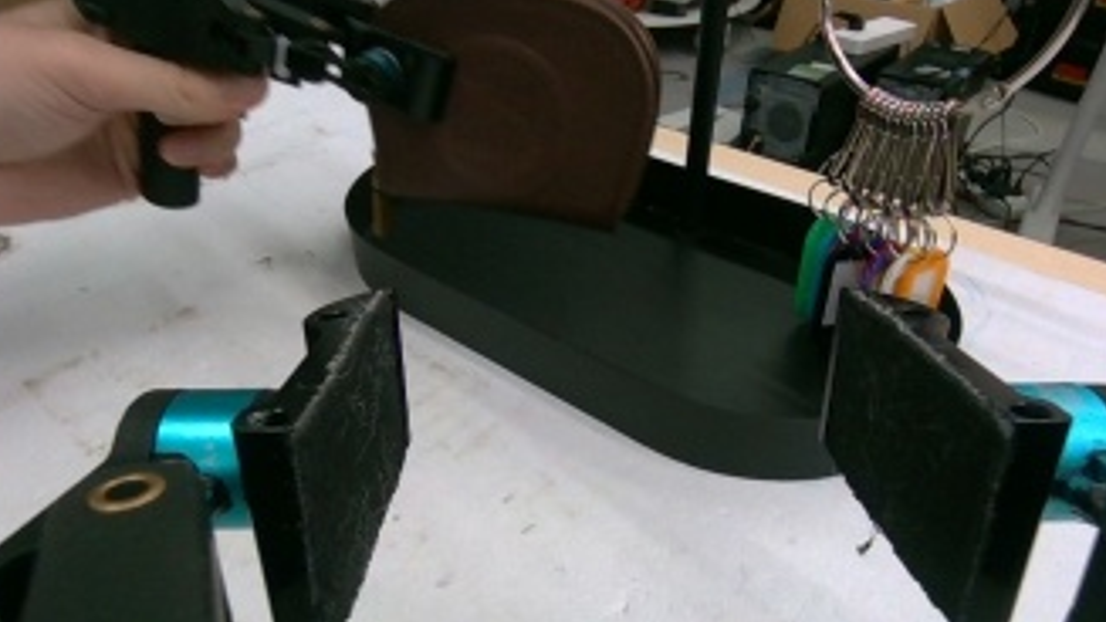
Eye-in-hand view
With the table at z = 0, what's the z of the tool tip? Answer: About 12 centimetres.
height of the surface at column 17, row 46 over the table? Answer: About 12 centimetres.
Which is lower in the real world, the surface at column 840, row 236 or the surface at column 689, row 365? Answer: The surface at column 689, row 365.
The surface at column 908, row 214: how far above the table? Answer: About 7 centimetres.
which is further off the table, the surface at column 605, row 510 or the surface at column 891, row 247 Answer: The surface at column 891, row 247.
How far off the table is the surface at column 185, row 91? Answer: About 11 centimetres.
